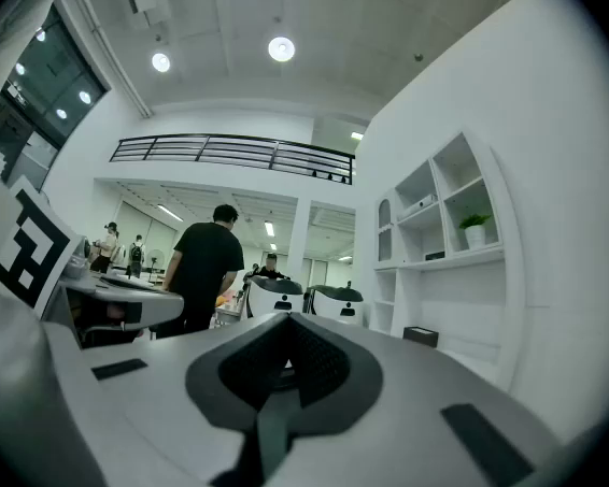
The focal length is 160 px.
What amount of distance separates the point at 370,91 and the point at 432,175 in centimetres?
356.3

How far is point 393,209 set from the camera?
3.861 feet

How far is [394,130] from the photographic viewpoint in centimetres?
158.3

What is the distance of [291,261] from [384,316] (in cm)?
144.0

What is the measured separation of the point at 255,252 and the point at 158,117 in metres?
5.70

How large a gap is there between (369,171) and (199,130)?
3.99m

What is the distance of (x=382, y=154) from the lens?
1871 millimetres

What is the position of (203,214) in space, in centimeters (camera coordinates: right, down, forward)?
(-308.8, -88.0, 441.8)

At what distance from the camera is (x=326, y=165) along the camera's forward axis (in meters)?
2.98

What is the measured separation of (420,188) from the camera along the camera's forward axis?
42.64 inches

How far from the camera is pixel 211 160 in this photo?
2.69 m

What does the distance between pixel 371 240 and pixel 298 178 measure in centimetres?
154.5

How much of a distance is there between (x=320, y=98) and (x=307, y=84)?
0.44 meters

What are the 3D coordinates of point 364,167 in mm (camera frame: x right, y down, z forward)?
(1000, -1249, 2458)

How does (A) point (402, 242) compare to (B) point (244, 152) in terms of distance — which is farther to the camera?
(B) point (244, 152)

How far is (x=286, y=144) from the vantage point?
2956mm

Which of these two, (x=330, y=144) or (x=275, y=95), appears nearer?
(x=275, y=95)

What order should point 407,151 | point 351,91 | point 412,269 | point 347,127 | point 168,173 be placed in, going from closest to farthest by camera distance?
point 412,269
point 407,151
point 168,173
point 351,91
point 347,127

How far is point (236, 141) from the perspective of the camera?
2.83 m

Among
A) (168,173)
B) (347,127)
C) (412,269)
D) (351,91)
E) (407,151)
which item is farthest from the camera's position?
(347,127)

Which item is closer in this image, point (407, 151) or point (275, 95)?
point (407, 151)

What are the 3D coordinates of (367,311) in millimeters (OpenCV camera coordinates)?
(722, 775, 1745)

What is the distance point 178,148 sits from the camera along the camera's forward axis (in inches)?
102.85
